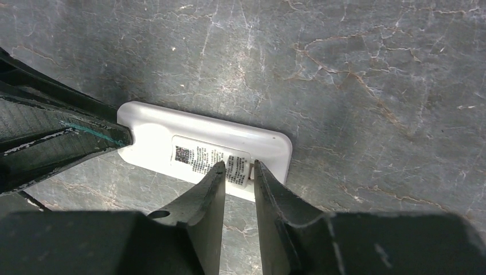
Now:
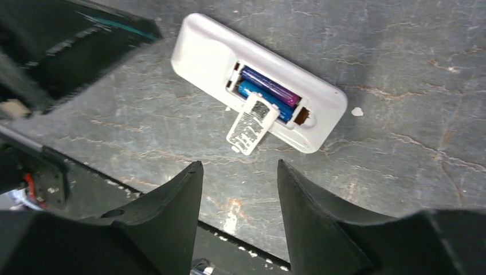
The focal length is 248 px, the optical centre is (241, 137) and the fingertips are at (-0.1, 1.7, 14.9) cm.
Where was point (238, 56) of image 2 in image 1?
[173, 131]
